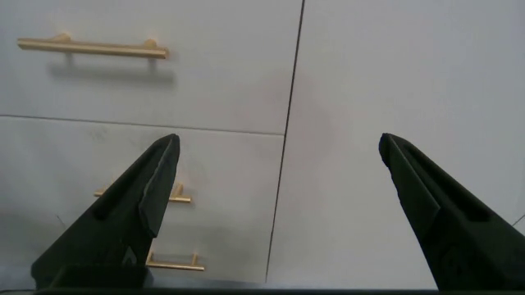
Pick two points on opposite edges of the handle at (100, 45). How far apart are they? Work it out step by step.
Actual size ≈ 13.6 cm
Endpoints: (17, 40), (167, 50)
Size in pixels = sqrt((167 - 17)^2 + (50 - 40)^2) = 150 px
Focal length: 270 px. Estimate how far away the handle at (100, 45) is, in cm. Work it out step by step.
Distance from the camera = focal length * actual size / size in pixels = 270 * 13.6 / 150 = 24.5 cm
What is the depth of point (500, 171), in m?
0.39
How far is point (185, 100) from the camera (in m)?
0.32
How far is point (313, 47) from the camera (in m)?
0.28
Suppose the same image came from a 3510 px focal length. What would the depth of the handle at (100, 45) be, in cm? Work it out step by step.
Distance from the camera = focal length * actual size / size in pixels = 3510 * 13.6 / 150 = 318.2 cm
